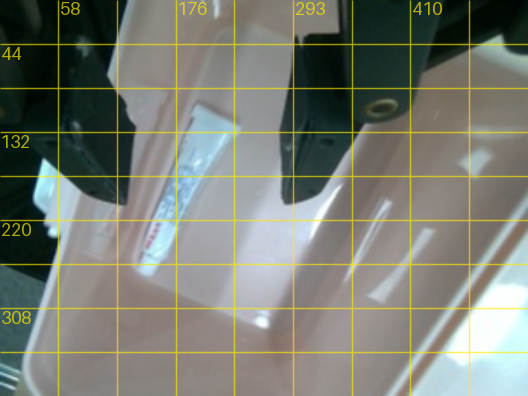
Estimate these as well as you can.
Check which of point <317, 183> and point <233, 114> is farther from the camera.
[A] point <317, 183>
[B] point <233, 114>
B
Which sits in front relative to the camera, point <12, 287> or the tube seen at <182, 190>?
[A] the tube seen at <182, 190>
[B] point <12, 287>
A
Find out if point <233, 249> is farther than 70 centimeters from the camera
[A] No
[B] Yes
A
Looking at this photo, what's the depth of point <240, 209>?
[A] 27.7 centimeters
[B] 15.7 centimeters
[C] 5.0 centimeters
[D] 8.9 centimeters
A
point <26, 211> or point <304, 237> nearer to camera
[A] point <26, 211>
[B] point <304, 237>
B
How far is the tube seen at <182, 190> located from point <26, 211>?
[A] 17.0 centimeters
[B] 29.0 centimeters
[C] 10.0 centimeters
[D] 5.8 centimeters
A
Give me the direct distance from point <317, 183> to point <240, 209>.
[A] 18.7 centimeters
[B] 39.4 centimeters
A
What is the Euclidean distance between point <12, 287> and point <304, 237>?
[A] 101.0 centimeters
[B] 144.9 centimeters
A
